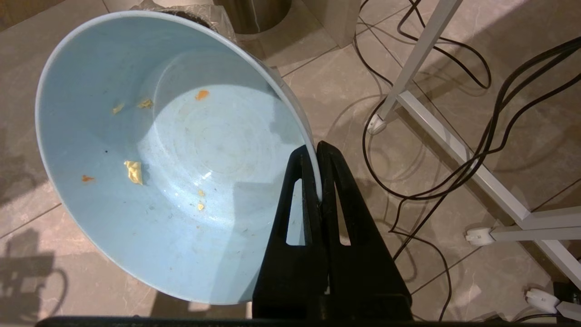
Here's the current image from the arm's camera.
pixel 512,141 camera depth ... 71.7 centimetres
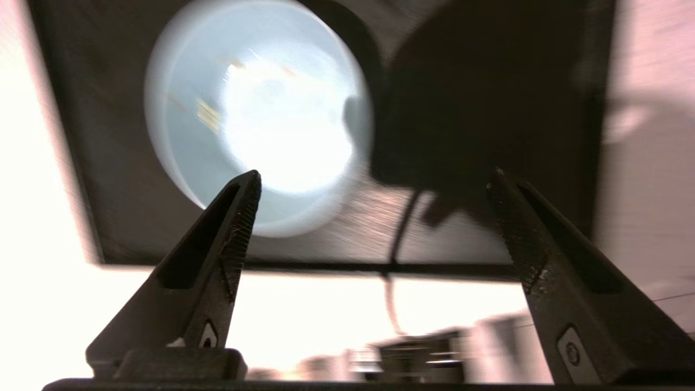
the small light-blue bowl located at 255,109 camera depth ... 23.5 centimetres
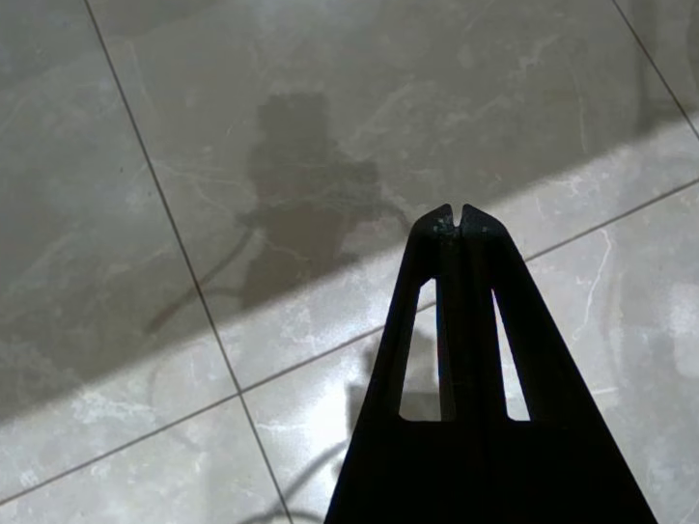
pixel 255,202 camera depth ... 75.1 centimetres
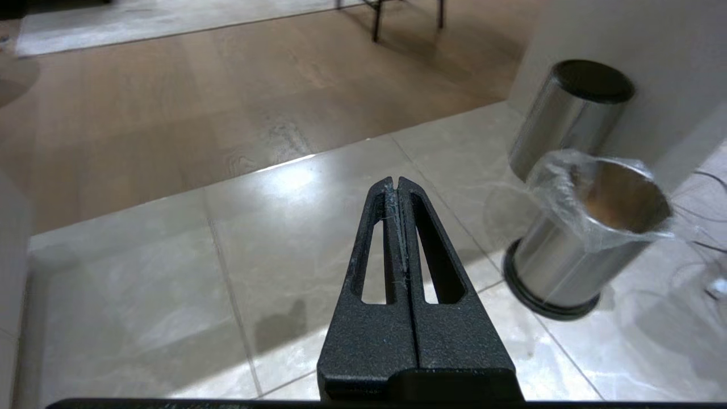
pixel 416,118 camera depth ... 135.4 centimetres
